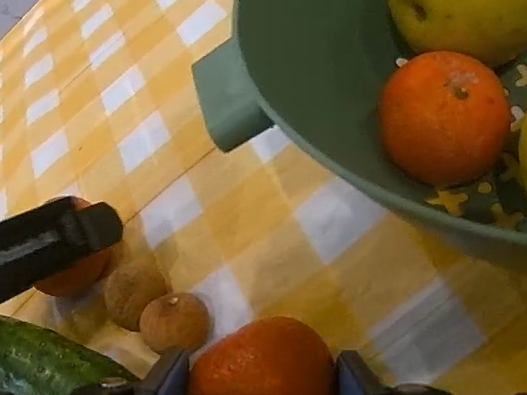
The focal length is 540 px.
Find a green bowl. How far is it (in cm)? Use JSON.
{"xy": [328, 68], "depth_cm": 16.5}
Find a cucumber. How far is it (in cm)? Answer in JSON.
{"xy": [16, 356], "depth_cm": 19.4}
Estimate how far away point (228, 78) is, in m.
0.126
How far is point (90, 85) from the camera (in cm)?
32.1
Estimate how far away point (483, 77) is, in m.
0.145
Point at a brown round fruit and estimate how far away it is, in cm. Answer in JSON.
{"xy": [178, 322], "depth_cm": 18.4}
